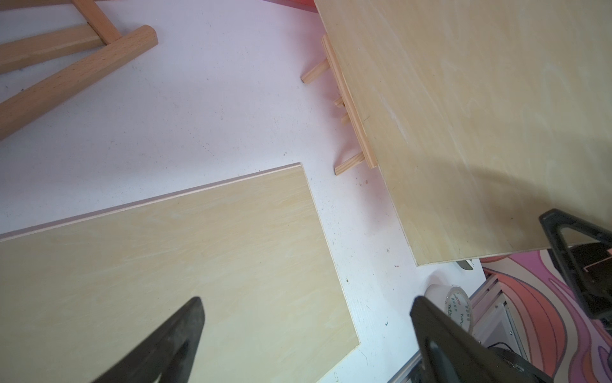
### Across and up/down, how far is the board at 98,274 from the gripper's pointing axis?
Left 22.4 centimeters, down 9.3 centimeters.

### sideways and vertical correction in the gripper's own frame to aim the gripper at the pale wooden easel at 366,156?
Right 10.0 centimeters, down 2.8 centimeters.

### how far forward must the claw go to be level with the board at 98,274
10.4 centimeters.

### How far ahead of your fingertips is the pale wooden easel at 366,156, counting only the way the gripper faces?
27.7 centimeters.

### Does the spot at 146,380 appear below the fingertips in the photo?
Yes.

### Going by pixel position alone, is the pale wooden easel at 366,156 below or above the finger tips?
Above.

